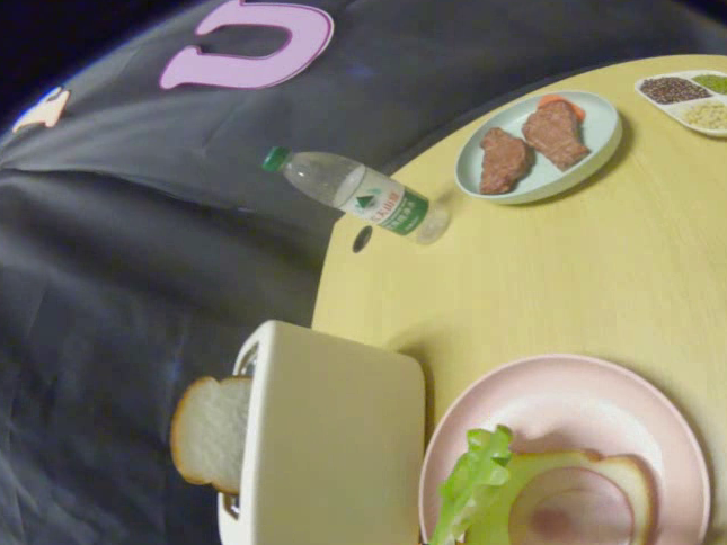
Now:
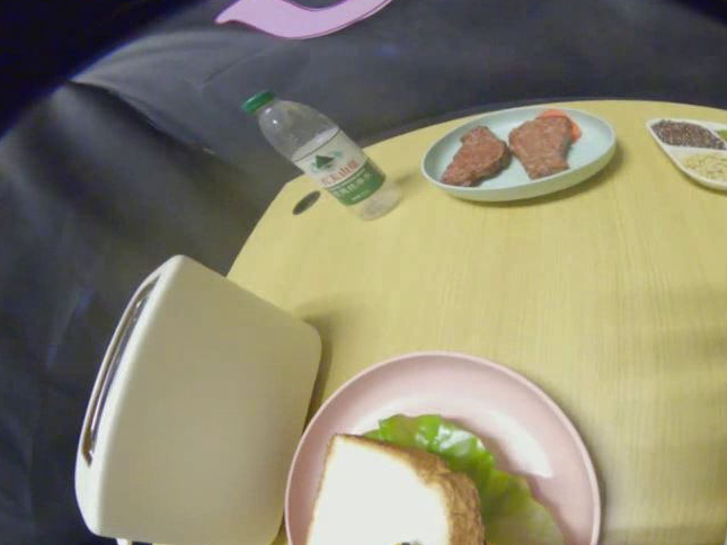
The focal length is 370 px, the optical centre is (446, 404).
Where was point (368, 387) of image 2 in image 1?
[475, 403]
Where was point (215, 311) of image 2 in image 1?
[317, 362]
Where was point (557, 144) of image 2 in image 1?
[569, 129]
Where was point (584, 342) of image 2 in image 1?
[661, 318]
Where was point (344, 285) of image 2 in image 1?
[427, 311]
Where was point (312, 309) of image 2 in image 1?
[404, 340]
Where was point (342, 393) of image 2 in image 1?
[452, 412]
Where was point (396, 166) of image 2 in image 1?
[432, 187]
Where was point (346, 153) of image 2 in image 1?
[383, 188]
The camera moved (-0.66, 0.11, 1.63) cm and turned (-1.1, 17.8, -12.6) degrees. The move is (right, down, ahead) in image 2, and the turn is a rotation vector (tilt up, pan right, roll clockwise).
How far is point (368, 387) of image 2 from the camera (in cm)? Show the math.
Same point in image 1: (475, 403)
Lens distortion: small
Without the rotation = (475, 403) rotated by (1.1, -17.8, 12.6) degrees = (360, 389)
Parallax in x = 360 - 368 = -8 px, too small to triangulate
Estimated depth ≈ 25.4 cm
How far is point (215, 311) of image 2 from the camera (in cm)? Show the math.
Same point in image 1: (317, 362)
Lens distortion: too large to triangulate
Estimated depth ≈ 21.1 cm
